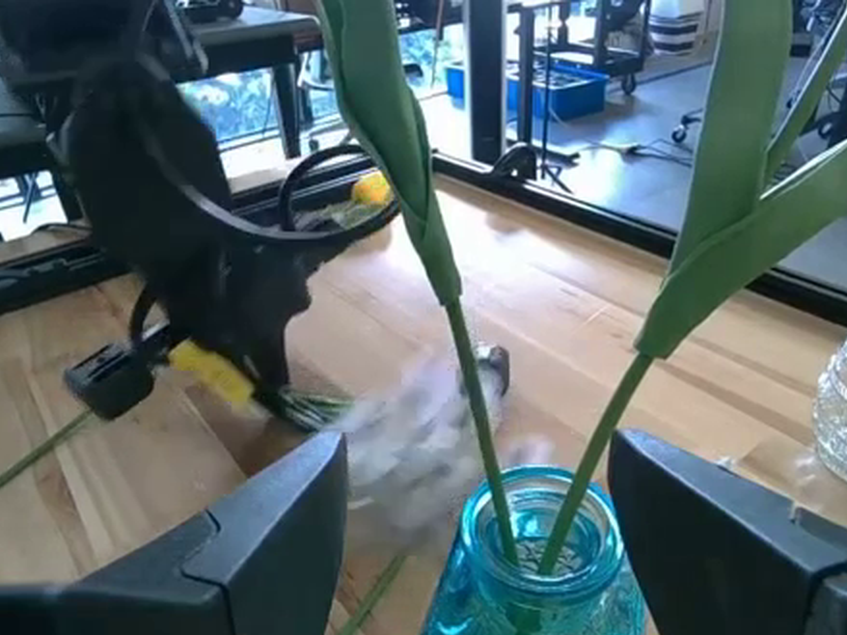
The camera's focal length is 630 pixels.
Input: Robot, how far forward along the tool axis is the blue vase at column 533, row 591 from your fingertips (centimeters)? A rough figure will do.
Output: 3
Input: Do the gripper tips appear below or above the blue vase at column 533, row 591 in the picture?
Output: above
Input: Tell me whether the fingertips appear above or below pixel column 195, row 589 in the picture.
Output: above
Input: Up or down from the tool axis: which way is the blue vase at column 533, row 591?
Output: down
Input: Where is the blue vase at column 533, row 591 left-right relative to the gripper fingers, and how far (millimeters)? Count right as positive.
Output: 17
